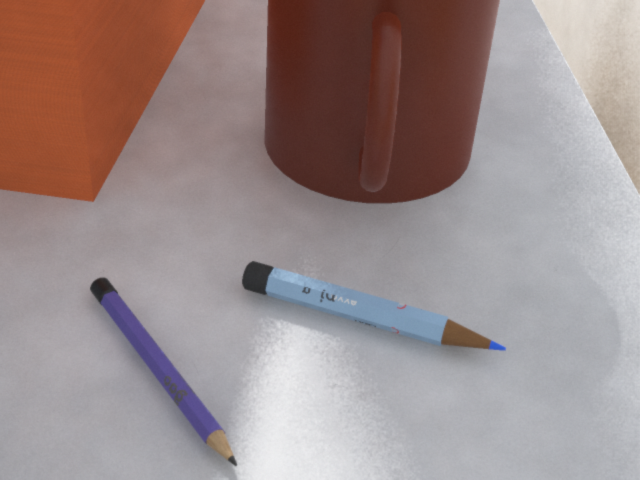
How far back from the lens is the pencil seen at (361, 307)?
12.8 in.

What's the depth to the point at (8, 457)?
11.0 in.

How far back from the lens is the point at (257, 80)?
18.0 in.

